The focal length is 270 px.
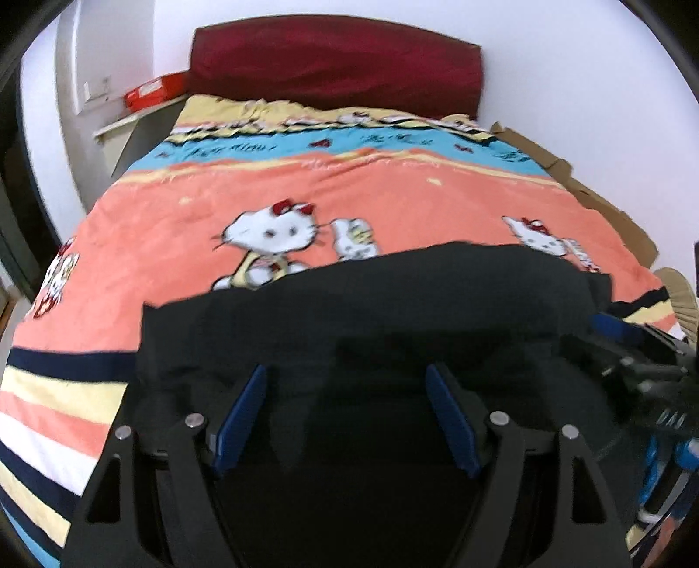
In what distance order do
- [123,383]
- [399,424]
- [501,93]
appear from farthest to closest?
[501,93] > [123,383] > [399,424]

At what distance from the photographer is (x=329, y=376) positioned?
0.119 meters

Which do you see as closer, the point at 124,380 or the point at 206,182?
the point at 124,380

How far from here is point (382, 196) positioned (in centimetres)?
47.6

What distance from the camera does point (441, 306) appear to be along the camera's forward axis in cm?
12.6

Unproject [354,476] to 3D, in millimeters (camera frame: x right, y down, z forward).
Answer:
(3, 70, 86)

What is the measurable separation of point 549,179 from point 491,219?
1.843ft

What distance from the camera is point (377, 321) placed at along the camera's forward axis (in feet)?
0.405

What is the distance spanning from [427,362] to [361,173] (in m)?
0.522

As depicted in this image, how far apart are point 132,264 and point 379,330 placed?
0.355m

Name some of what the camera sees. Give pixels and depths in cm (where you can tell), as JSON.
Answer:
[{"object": "striped cartoon-cat blanket", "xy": [393, 201], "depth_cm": 46.7}, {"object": "large black garment", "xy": [371, 306], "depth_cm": 12.8}, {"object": "dark red headboard", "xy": [336, 65], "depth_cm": 87.2}, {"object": "red box", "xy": [153, 94]}]

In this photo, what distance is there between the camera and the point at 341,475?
3.40 inches

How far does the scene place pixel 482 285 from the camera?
12.9 centimetres

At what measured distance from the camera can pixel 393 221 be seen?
16.58 inches

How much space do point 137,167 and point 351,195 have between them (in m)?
0.718

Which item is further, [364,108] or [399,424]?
[364,108]

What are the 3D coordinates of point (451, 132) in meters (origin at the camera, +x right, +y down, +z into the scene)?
(0.433, -0.663, 0.895)

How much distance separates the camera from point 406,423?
0.329 ft
